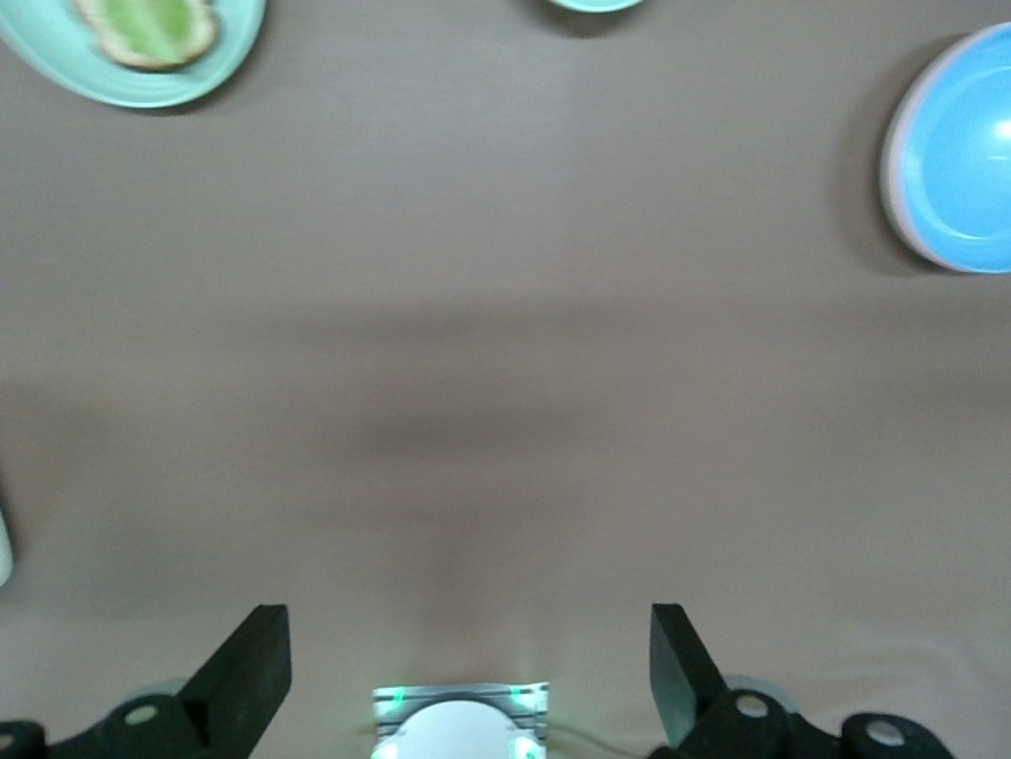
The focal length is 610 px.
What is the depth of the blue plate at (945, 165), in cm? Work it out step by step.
Real size ≈ 17.5 cm
Edges: (946, 52), (946, 266)
Apparent size = 266 − 52 = 214 px
Distance = focal length × real size ÷ apparent size = 610 × 17.5 ÷ 214 = 49.9 cm
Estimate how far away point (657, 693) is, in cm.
14.3
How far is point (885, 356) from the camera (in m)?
0.598
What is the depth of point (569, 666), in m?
0.696
